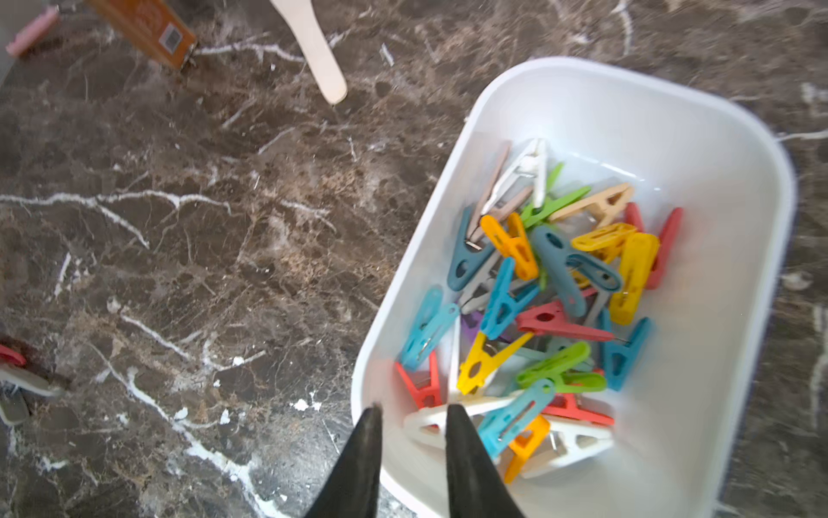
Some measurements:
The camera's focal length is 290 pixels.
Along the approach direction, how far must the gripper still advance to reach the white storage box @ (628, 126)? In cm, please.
14.1 centimeters

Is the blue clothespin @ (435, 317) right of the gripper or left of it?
right

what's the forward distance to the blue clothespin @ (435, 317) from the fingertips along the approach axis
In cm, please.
9.4 centimeters

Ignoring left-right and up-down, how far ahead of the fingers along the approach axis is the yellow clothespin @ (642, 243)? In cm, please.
10.0 centimeters

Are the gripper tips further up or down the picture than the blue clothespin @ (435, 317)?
down

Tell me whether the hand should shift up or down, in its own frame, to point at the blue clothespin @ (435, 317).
down

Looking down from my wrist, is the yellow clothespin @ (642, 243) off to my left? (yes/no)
no

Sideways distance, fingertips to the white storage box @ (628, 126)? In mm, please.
right by 138 millimeters

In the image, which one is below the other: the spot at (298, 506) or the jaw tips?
the spot at (298, 506)

